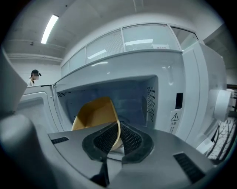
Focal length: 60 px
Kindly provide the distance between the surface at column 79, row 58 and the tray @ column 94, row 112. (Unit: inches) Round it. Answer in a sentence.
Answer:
I get 79 in.
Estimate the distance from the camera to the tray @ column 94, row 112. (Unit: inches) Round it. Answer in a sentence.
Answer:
It's about 7 in away.
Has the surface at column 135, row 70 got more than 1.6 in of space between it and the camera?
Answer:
yep
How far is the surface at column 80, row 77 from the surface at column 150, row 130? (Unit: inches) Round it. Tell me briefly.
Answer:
Around 6 in.
